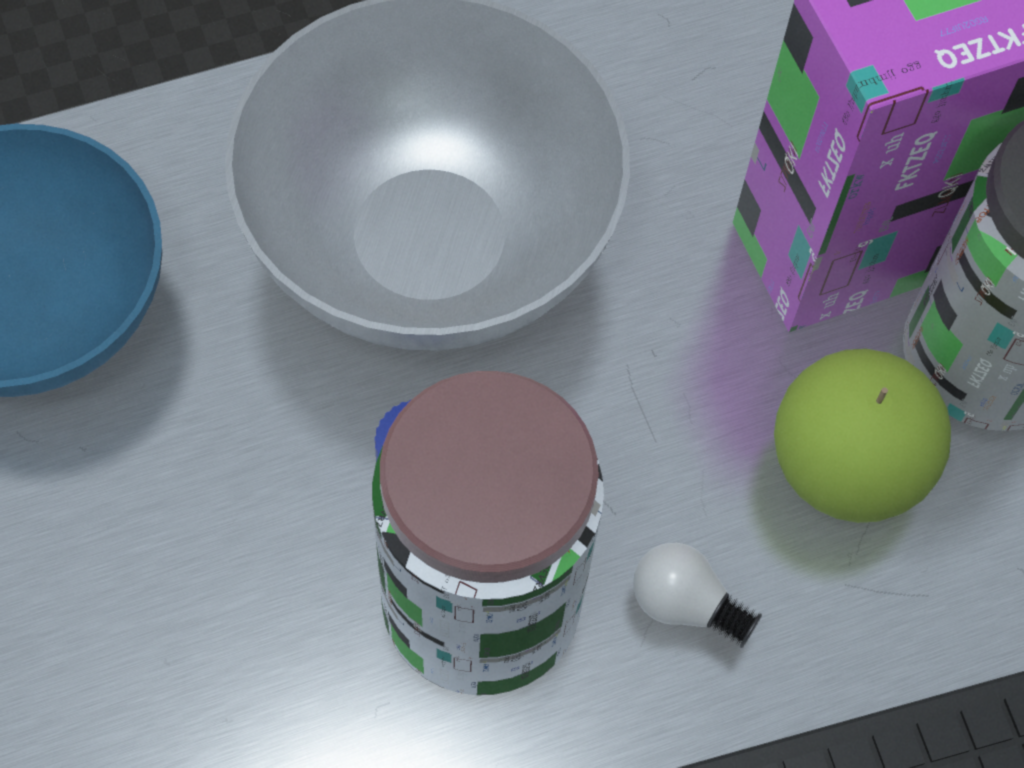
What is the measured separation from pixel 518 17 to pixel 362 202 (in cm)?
11.1

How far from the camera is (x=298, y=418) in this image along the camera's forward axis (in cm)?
79.6

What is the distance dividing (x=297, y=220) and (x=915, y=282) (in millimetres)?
280

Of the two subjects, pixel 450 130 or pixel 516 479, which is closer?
pixel 516 479

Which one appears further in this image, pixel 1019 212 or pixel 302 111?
pixel 302 111

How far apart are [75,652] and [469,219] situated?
10.26 inches

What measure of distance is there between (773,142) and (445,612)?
0.252 m

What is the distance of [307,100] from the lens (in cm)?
82.3

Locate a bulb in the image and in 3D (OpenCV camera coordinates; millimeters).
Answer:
(689,592), at (71, 84, 735)

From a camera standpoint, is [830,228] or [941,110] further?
[830,228]

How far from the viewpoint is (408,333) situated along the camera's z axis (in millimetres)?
738

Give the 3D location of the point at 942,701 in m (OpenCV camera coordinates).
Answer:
(0.173, 0.128, 0.736)

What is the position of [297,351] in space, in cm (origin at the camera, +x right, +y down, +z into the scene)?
(-9.5, -1.4, 81.0)

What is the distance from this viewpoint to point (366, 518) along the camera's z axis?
0.777m

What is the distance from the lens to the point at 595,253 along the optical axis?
0.757 metres

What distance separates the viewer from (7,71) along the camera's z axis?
189.3 centimetres

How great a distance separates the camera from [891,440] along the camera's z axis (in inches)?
28.74

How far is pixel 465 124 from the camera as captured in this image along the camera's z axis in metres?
0.849
